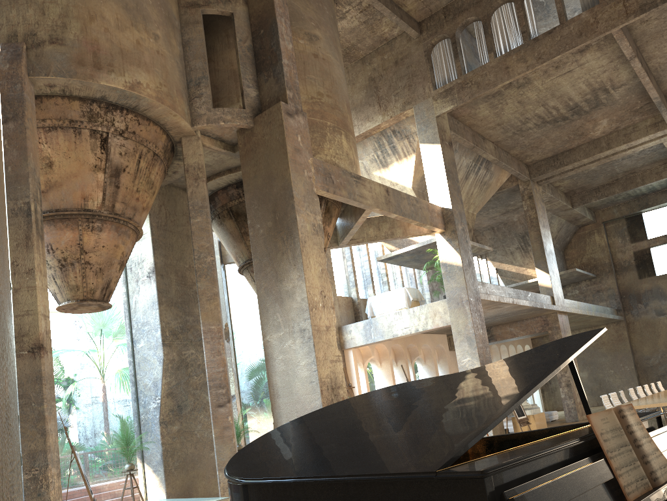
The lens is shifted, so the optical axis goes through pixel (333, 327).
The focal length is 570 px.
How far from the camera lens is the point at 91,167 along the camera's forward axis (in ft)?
27.6

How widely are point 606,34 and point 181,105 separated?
1060 centimetres

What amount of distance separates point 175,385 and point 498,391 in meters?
9.89

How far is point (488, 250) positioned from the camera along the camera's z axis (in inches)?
768

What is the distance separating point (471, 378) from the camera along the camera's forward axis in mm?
2043

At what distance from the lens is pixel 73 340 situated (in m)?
44.2

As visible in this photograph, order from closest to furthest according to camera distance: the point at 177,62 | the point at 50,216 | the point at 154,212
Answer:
the point at 50,216 → the point at 177,62 → the point at 154,212

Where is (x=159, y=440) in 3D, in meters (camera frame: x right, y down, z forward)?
(-3.26, 2.09, 10.70)

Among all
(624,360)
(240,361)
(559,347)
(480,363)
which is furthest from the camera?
(240,361)

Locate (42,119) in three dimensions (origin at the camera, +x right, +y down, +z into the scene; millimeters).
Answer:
(-4087, -2925, 8025)

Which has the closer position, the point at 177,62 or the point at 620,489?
the point at 620,489

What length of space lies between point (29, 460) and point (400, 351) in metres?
14.3

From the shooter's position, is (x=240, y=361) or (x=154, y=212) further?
(x=240, y=361)

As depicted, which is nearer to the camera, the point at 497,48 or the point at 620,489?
the point at 620,489

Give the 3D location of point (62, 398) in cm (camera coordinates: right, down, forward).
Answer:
(-1998, 518, 4226)

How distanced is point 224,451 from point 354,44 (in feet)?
41.1

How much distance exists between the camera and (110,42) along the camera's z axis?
808cm

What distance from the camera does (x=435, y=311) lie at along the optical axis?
15.5 m

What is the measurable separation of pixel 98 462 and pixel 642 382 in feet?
109

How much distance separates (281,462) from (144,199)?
335 inches

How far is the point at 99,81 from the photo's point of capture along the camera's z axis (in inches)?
310

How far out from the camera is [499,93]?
51.3 ft

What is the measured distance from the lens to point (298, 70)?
11695 mm
